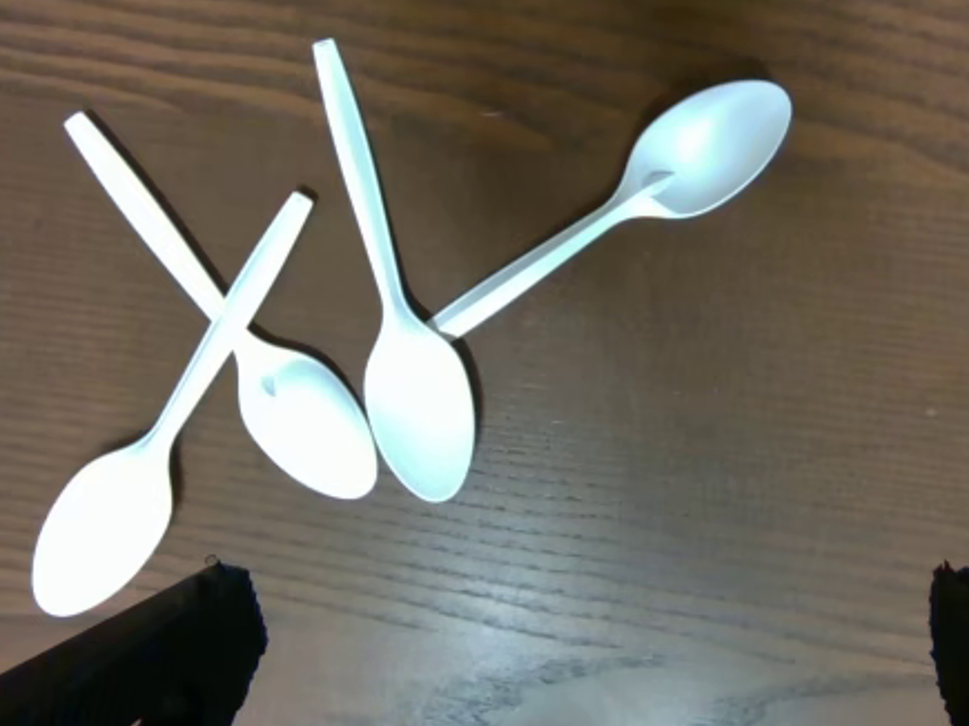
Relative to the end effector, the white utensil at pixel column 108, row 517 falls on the left.
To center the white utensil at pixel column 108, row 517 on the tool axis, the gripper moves 7 in to the left and 4 in down.
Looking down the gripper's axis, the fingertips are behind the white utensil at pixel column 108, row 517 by 5 in.
